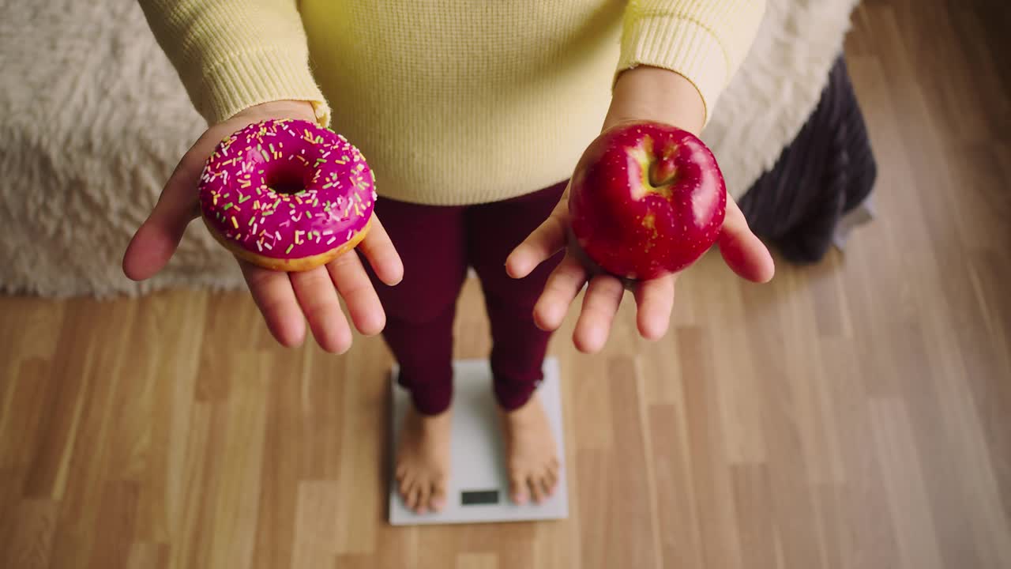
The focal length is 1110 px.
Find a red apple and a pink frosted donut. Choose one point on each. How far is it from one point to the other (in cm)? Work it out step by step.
Red apple: at (647, 200), depth: about 55.2 cm
Pink frosted donut: at (287, 194), depth: about 56.9 cm
Gap across the image: about 18.3 cm
Depth gap = 56.9 - 55.2 = 1.7 cm
Distance = sqrt(gap across the image^2 + depth gap^2) = sqrt(18.3^2 + 1.7^2) = 18.4 cm
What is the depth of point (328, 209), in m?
0.55
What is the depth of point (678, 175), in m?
0.55
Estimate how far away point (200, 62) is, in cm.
55.1
